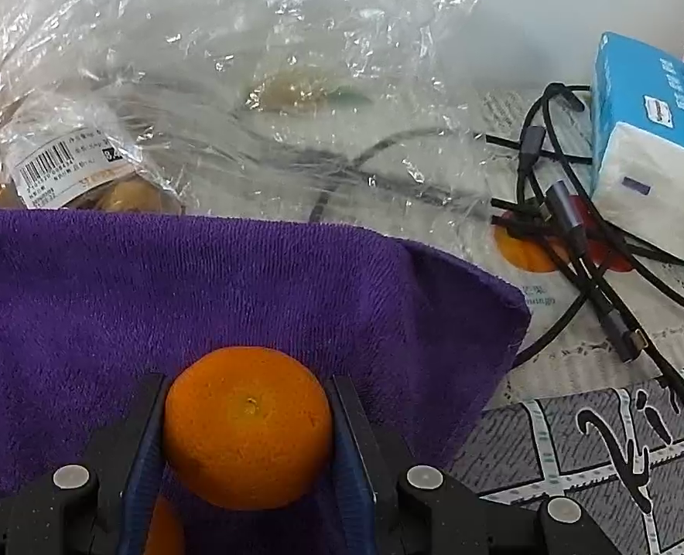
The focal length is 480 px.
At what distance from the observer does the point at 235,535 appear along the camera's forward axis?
120 millimetres

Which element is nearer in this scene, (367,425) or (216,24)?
(367,425)

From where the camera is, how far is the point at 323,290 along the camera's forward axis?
0.476 ft

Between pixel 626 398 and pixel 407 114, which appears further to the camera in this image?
pixel 407 114

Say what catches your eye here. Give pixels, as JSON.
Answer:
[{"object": "blue tissue pack", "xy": [672, 149]}]

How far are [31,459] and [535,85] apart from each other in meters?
0.35

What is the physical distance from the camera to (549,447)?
0.462 ft

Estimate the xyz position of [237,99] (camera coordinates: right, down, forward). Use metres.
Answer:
(-0.046, -0.082, 0.203)

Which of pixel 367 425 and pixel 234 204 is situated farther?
pixel 234 204

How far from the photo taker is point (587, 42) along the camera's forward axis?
0.29 m

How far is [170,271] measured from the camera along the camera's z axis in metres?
0.15

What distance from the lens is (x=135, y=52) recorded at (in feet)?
0.61

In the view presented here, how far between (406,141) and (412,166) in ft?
0.05

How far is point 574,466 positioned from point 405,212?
4.74 inches

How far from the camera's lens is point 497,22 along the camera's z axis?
27.2 centimetres

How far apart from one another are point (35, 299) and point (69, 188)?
0.05 metres

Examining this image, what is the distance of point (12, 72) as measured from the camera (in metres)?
0.18

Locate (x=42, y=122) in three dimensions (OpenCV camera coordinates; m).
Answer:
(-0.126, -0.067, 0.166)
